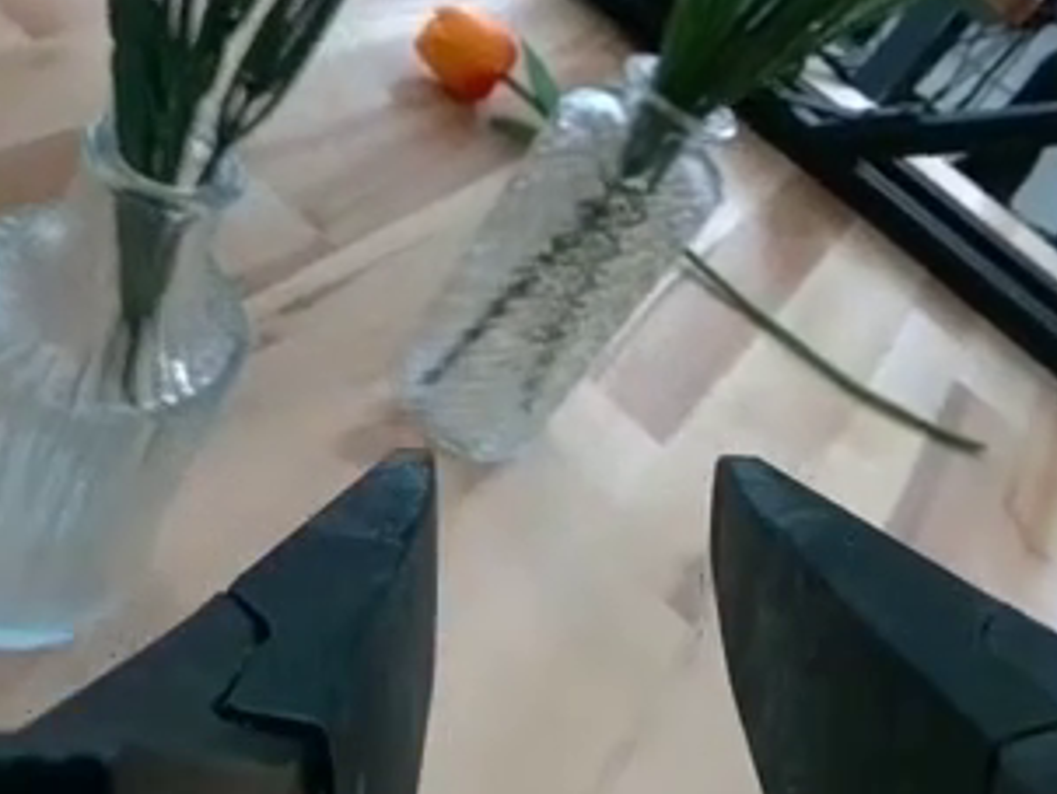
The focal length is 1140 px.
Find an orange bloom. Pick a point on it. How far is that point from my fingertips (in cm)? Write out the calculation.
Where the fingertips would meet: pixel (591, 515), depth: about 11.0 cm
Orange bloom: pixel (467, 47), depth: about 51.4 cm
Ahead = object depth - fingertip depth = 51.4 - 11.0 = 40.4 cm
Right of the fingertips: about -1.9 cm
Down from the fingertips: about -14.1 cm
Straight-line distance = sqrt(ahead^2 + right^2 + down^2) = sqrt(40.4^2 + (-1.9)^2 + (-14.1)^2) = 42.8 cm
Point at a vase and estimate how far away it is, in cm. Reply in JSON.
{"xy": [96, 330], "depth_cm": 21.0}
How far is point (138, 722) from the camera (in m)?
0.06
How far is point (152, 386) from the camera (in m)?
0.22
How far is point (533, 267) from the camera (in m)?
0.33
